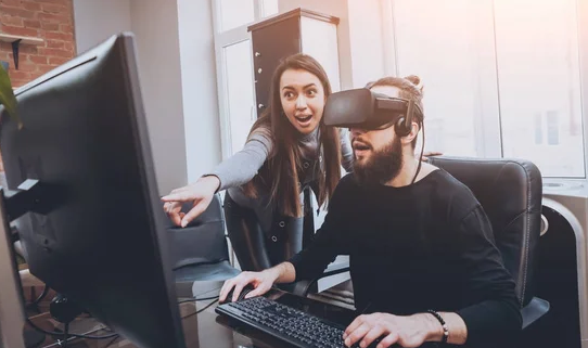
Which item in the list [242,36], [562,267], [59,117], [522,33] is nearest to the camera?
[59,117]

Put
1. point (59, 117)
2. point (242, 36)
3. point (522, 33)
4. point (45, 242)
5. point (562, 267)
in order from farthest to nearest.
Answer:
point (242, 36) → point (522, 33) → point (562, 267) → point (45, 242) → point (59, 117)

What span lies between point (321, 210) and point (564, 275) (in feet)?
2.97

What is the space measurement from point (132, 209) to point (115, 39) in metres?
0.19

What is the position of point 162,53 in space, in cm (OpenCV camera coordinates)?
(-100, -91, 366)

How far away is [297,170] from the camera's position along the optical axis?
79.2 inches

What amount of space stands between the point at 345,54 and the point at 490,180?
44.6 inches

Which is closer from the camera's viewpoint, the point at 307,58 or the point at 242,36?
the point at 307,58

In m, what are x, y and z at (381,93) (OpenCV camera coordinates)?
(0.26, -0.24, 1.43)

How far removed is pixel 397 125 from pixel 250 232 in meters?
0.99

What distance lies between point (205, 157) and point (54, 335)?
93.3 inches

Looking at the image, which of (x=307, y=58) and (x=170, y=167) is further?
(x=170, y=167)

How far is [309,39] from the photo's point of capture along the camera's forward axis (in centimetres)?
223

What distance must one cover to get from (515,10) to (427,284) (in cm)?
129

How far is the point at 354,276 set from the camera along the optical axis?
1.55 metres

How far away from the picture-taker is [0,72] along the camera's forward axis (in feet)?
2.34

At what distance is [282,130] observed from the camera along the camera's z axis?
79.0 inches

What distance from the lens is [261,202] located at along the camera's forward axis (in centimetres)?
209

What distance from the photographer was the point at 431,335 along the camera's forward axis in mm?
1048

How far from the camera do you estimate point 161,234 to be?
549 mm

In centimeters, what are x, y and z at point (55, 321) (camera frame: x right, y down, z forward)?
(-66, 41, 135)

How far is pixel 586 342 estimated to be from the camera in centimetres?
146

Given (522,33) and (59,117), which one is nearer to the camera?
(59,117)
